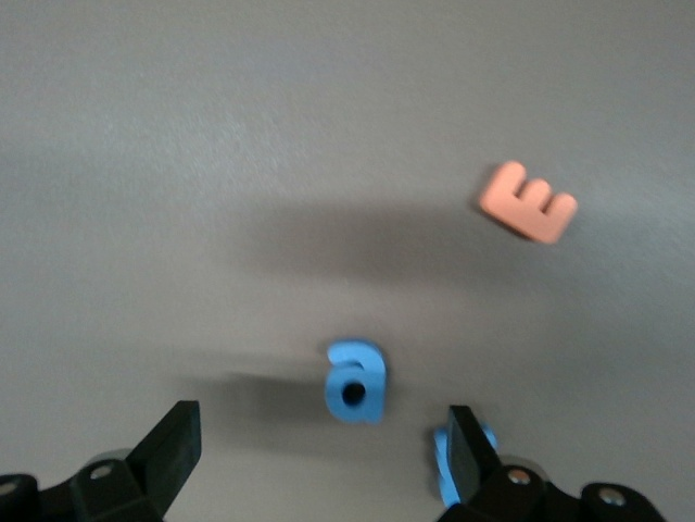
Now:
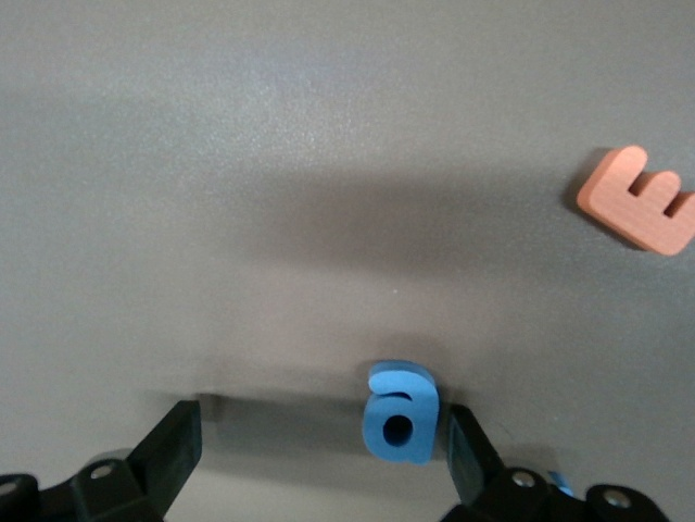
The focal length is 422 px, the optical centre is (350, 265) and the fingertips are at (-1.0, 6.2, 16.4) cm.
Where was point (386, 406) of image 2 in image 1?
[343, 375]
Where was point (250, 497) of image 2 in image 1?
[238, 466]
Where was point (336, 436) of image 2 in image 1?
[305, 404]
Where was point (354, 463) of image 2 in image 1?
[323, 429]
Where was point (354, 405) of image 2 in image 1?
[318, 377]
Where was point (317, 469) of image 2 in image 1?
[294, 436]
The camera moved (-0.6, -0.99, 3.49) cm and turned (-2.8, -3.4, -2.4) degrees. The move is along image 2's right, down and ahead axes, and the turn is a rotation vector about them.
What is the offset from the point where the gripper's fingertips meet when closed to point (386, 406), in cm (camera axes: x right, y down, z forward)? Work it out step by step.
In image 1: (343, 375)
Lens distortion: small
Corrected for the turn = (343, 375) rotated by (2.8, 3.4, 2.4) degrees = (364, 353)
Shift in y = 353 - 406 = -53 px
Pixels from centre = 353 - 265 = 88 px
Depth = (focal length · move down - pixels from centre · move ahead) / shift = (422 · (-0.99) - 88 · 3.49) / (-53) = (-417.78 - 307.12) / (-53) = -724.9 / (-53) = 13.7 cm
Right of the camera = (x - centre x) · depth / focal length = (386 - 350) · 13.7 / 422 = 1.2 cm
Down from the camera = (y - centre y) · depth / focal length = (406 - 265) · 13.7 / 422 = 4.6 cm
From the fingertips = (right, down, depth) - fingertips = (1.2, 4.6, 13.7) - (-1.0, 6.2, 16.4) = (2.2, -1.6, -2.7) cm
Is that point where the fingertips would close? no
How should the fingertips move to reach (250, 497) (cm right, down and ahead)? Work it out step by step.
In image 1: (238, 466)
Lens distortion: small
Corrected for the turn = (238, 466) rotated by (2.8, 3.4, 2.4) degrees = (259, 435)
Shift in y = 435 - 497 = -62 px
Pixels from centre = 435 - 265 = 170 px
Depth = (focal length · move down - pixels from centre · move ahead) / shift = (422 · (-0.99) - 170 · 3.49) / (-62) = (-417.78 - 593.3) / (-62) = -1011.08 / (-62) = 16.3 cm
Right of the camera = (x - centre x) · depth / focal length = (250 - 350) · 16.3 / 422 = -3.9 cm
Down from the camera = (y - centre y) · depth / focal length = (497 - 265) · 16.3 / 422 = 9.0 cm
From the fingertips = (right, down, depth) - fingertips = (-3.9, 9.0, 16.3) - (-1.0, 6.2, 16.4) = (-2.9, 2.8, -0.1) cm
Is that point where the fingertips would close? no
